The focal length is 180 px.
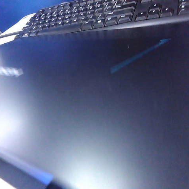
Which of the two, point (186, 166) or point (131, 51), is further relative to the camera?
point (131, 51)

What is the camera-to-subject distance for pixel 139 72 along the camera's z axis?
0.19m

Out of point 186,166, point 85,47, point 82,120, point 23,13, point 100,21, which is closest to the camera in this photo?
point 186,166

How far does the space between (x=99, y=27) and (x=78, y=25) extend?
0.05m

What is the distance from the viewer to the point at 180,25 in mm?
254

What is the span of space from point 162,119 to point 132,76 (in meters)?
0.06

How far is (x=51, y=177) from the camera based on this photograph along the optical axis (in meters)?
0.13

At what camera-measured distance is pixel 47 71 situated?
247mm

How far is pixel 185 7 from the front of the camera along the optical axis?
279 mm

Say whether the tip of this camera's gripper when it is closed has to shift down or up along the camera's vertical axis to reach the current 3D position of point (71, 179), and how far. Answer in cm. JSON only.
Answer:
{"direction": "down", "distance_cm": 2.0}

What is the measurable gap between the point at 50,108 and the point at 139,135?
0.302 feet

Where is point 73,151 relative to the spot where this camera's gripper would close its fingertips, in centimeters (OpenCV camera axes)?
(-0.2, 0.6, 4.0)

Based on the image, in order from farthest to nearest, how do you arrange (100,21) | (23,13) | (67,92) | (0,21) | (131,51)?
(0,21) → (23,13) → (100,21) → (131,51) → (67,92)

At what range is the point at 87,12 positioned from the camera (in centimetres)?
37.9

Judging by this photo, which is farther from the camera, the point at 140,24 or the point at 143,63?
the point at 140,24

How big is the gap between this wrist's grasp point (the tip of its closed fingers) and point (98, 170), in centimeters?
3.2

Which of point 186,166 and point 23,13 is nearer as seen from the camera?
point 186,166

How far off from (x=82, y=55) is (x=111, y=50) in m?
0.04

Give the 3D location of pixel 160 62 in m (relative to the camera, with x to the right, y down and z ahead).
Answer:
(0.070, -0.034, 0.196)

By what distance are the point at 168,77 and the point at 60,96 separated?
0.11 m

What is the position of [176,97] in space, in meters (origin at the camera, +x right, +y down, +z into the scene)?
(0.068, 0.002, 0.153)

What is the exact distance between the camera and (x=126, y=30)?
0.29 metres

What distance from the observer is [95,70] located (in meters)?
0.22

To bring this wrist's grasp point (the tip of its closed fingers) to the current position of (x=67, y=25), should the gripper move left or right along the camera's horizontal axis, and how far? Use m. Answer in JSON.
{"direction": "left", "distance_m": 0.043}

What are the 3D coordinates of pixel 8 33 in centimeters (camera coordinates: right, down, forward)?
(-26.2, -18.7, 53.7)

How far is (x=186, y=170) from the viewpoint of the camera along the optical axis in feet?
0.35

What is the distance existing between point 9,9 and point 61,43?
0.52 m
